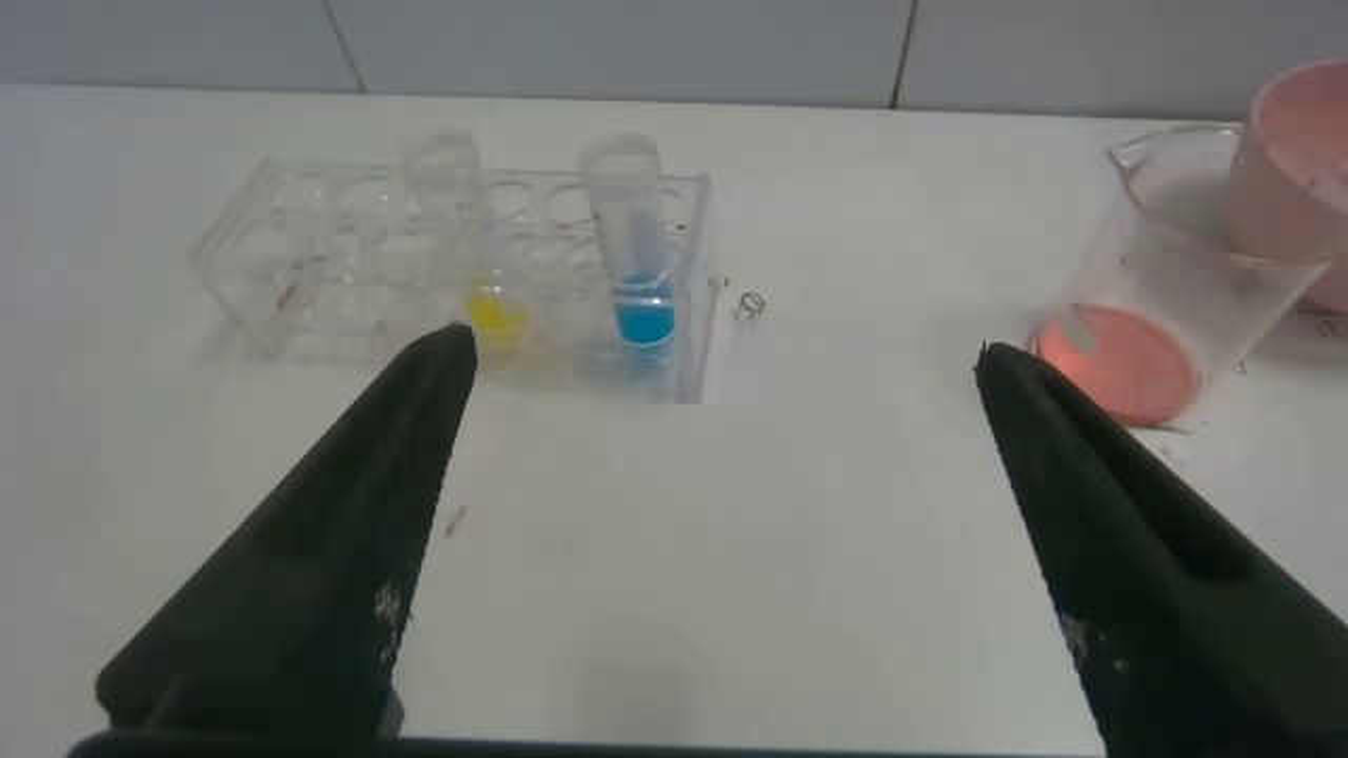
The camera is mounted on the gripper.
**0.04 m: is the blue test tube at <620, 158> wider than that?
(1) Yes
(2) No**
(2) No

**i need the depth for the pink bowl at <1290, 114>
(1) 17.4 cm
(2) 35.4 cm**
(2) 35.4 cm

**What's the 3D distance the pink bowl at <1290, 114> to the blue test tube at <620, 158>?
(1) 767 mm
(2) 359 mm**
(2) 359 mm

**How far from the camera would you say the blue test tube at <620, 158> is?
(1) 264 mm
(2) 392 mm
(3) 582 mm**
(1) 264 mm

